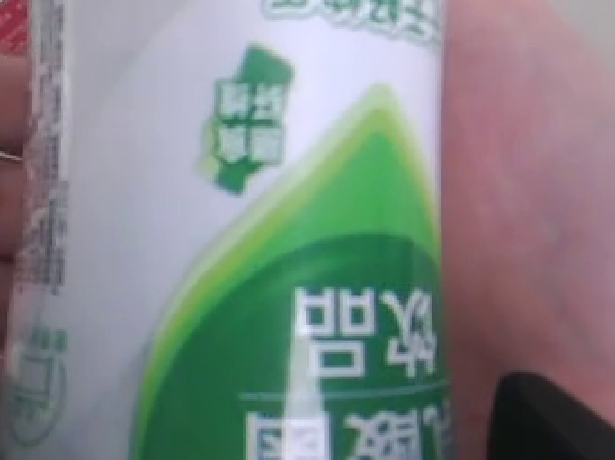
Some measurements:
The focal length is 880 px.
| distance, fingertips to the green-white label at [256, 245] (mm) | 40 |
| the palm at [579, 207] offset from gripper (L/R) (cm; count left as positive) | -5 |
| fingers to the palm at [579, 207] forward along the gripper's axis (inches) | 1 |
